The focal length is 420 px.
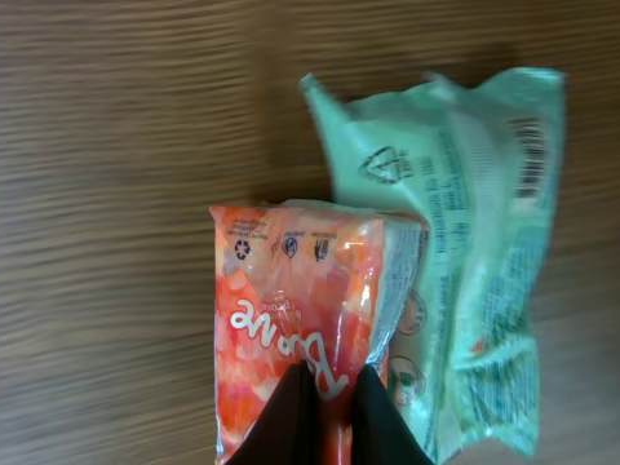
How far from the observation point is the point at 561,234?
156 millimetres

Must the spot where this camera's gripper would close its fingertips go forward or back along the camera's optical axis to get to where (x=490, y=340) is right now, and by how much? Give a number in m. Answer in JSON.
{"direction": "forward", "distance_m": 0.031}

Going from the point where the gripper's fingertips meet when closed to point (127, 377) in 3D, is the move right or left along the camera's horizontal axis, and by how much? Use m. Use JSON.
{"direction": "left", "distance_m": 0.062}

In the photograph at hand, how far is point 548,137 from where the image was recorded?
0.396 ft

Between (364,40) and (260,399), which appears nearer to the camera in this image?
(260,399)

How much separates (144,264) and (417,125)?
88 millimetres

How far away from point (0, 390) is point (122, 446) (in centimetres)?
3.9

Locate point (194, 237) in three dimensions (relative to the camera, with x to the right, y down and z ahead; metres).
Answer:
(-0.034, 0.001, 0.128)

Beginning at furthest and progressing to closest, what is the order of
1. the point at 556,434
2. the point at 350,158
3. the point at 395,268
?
1. the point at 556,434
2. the point at 350,158
3. the point at 395,268

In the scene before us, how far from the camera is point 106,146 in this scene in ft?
0.385

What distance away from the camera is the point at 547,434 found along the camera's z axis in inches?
7.09

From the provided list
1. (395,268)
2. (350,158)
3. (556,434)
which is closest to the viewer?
(395,268)

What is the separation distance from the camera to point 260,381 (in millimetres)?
94

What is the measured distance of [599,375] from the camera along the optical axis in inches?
7.03

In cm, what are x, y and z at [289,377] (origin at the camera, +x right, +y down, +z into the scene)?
(-0.4, 2.9, 8.4)

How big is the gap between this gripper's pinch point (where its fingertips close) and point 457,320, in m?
0.046

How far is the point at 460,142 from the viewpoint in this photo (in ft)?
0.367

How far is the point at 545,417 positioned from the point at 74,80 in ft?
0.706

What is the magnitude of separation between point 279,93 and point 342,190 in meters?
0.035

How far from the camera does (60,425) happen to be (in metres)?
0.133

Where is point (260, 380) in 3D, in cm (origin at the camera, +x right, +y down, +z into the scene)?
(-1.1, 3.3, 9.4)

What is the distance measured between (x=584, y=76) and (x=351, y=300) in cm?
12.8

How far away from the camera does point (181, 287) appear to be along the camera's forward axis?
0.428ft

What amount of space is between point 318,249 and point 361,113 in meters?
0.050

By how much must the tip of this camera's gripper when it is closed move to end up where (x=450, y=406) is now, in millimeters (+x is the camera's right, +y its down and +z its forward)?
(37, 18, 29)

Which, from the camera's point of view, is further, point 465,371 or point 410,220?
point 465,371

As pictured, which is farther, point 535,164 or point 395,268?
point 535,164
